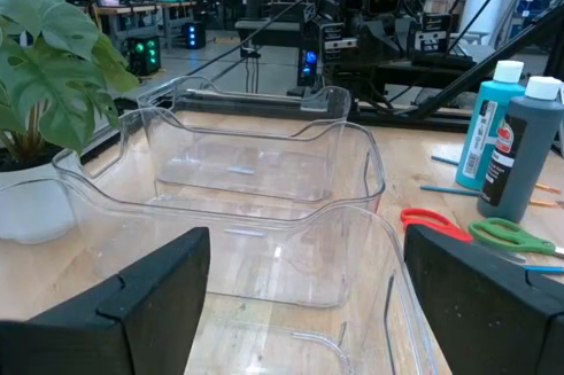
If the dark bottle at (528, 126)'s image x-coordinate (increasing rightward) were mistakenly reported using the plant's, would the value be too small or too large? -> too small
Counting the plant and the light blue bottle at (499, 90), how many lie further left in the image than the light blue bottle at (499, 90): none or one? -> one
